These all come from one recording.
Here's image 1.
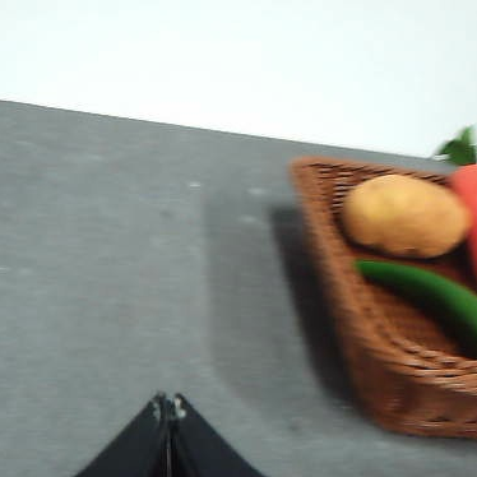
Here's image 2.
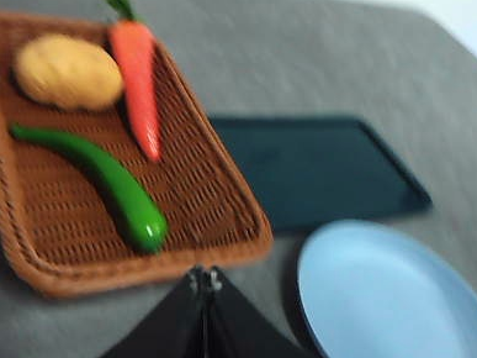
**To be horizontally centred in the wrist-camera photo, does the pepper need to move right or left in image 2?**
right

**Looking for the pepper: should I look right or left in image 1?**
right

